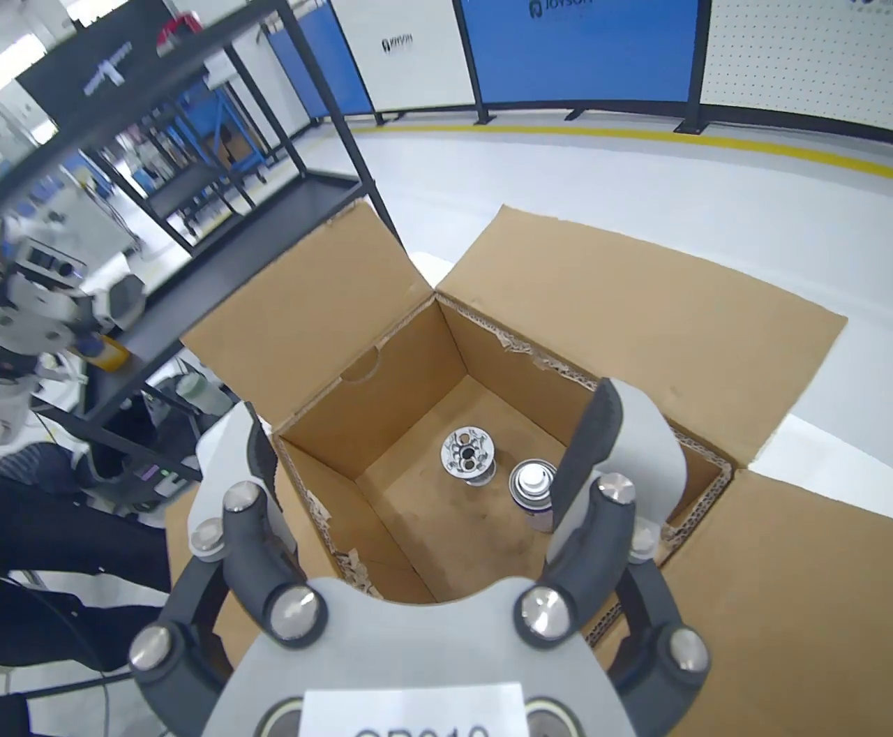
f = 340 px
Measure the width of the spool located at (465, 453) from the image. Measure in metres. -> 0.058 metres
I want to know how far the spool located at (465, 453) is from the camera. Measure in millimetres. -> 373 millimetres
